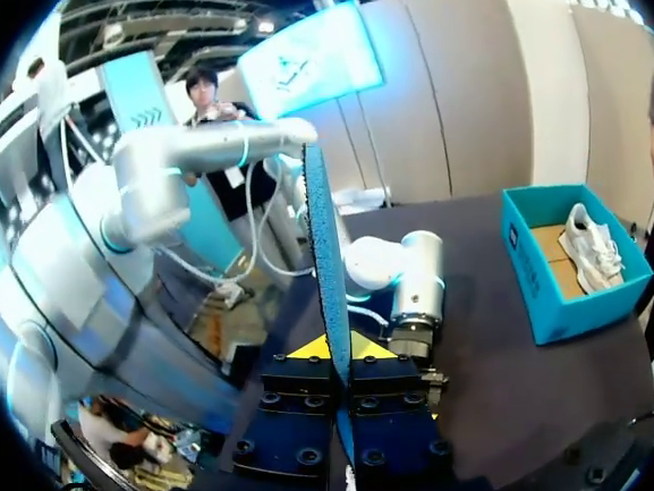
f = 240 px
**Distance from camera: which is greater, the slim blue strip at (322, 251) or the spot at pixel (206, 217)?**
spot at pixel (206, 217)

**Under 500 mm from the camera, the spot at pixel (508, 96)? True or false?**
false

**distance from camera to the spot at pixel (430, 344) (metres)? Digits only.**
0.322

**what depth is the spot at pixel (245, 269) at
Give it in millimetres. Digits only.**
2416

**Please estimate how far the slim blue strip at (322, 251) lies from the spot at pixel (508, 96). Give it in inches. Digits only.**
65.1

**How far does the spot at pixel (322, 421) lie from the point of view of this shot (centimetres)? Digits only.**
6.2

